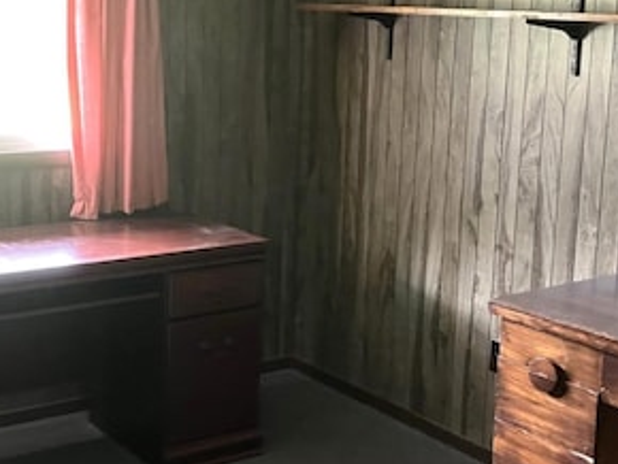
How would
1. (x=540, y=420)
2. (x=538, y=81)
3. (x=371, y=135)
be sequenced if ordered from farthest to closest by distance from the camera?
(x=371, y=135) → (x=538, y=81) → (x=540, y=420)

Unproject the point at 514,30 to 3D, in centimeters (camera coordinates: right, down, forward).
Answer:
(63, -62, 337)

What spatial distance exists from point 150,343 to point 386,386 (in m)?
1.02

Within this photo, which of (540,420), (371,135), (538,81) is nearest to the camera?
(540,420)

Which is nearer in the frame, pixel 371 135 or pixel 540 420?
pixel 540 420

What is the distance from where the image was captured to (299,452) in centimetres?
368

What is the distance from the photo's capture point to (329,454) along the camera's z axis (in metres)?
3.67

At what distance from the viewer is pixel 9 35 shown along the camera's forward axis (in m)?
3.51

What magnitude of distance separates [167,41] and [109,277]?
3.43 ft

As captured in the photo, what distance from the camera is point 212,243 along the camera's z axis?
343cm

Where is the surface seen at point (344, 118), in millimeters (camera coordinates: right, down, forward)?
(130, -430, 4063)

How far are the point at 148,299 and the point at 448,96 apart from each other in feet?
3.94

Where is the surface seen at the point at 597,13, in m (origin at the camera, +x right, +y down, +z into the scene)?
(0.80, -0.61, 3.07)

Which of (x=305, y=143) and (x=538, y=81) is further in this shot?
(x=305, y=143)

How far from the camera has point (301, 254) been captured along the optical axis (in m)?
4.32

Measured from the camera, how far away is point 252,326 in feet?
11.6

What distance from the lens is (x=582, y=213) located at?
3244 mm

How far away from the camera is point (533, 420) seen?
2.75 m

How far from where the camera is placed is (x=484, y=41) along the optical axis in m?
3.46

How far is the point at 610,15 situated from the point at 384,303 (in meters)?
1.44

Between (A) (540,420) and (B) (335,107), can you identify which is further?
(B) (335,107)

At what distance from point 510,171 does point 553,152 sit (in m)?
0.18

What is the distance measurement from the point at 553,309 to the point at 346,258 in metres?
1.48
